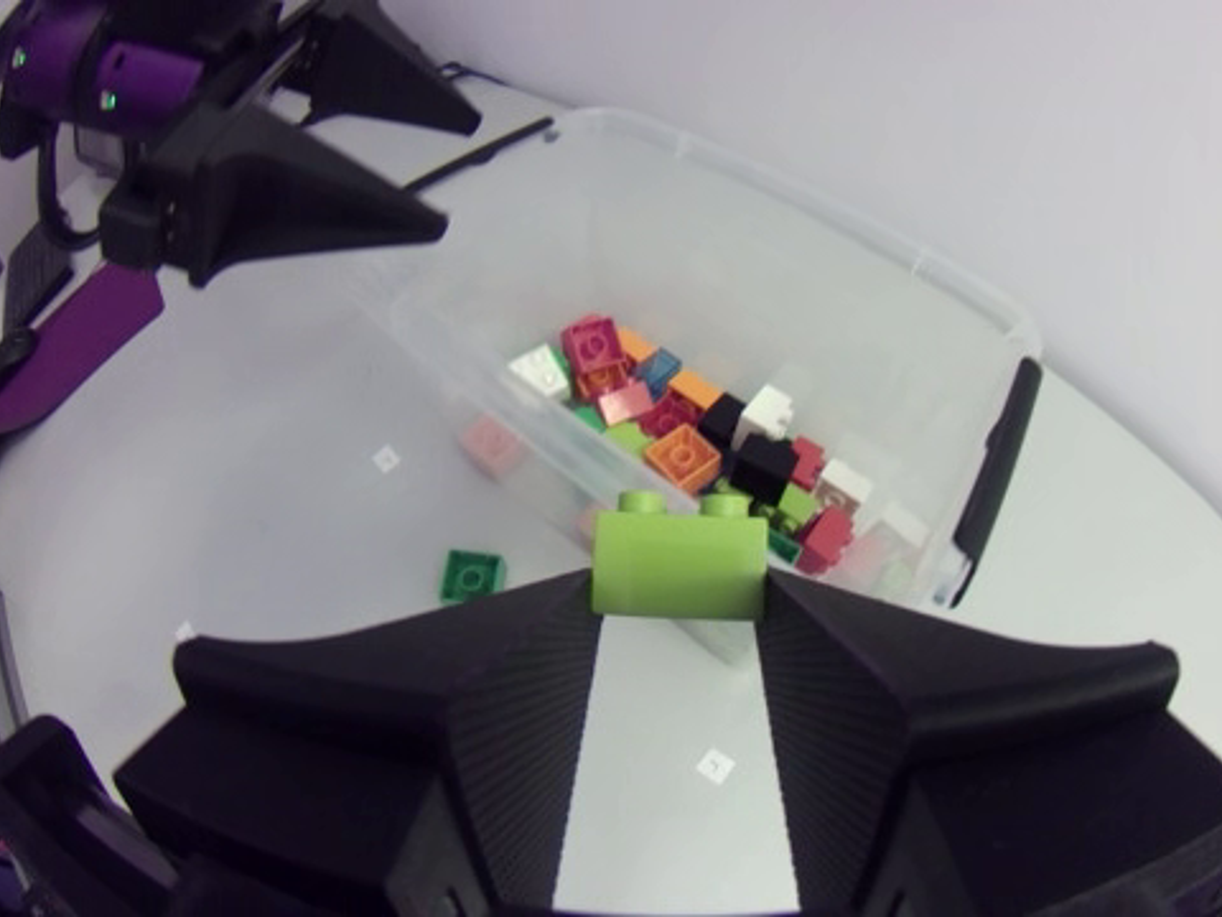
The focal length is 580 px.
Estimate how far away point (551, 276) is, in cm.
35.3
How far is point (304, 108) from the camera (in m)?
0.700
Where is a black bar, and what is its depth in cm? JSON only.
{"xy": [996, 472], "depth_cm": 17.3}
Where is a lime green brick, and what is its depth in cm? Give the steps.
Location: (681, 554)
Endpoints: (595, 553), (765, 558)
Size in the image = √((765 - 595)² + (558 - 553)²) = 170 px
True size ≈ 3.1 cm
Distance = focal length × true size / size in the image = 580 × 3.1 / 170 = 10.6 cm
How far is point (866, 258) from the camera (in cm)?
25.7
